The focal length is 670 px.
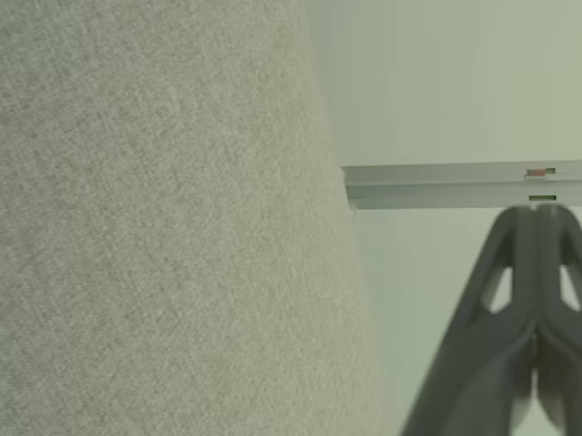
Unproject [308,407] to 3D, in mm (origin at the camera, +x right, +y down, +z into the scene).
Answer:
(11, 101, 370)

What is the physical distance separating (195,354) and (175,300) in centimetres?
2.4

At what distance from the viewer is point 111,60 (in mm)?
236

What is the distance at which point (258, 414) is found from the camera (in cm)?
31.9

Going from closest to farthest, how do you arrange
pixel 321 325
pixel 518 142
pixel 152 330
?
pixel 152 330 < pixel 321 325 < pixel 518 142

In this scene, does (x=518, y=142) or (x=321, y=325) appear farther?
(x=518, y=142)

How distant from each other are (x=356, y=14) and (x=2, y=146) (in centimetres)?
55.8

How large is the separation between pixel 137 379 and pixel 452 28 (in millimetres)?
534

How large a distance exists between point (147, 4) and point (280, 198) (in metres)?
0.124

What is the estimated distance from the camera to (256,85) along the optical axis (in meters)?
0.334

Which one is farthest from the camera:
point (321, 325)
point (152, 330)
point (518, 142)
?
point (518, 142)

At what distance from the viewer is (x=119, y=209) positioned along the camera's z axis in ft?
0.778

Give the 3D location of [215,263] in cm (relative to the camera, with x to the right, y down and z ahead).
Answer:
(-2.8, 1.8, 29.0)

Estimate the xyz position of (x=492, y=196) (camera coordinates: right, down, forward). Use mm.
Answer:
(232, -25, 762)

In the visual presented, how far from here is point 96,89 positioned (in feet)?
0.749

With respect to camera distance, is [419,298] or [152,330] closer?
[152,330]

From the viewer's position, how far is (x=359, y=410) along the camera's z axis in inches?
17.72

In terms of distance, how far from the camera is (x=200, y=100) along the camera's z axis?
28.5cm

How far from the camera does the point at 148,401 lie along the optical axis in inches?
9.80

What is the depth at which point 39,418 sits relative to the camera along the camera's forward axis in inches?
8.15

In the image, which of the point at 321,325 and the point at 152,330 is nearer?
the point at 152,330

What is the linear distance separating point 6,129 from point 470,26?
1.809 ft
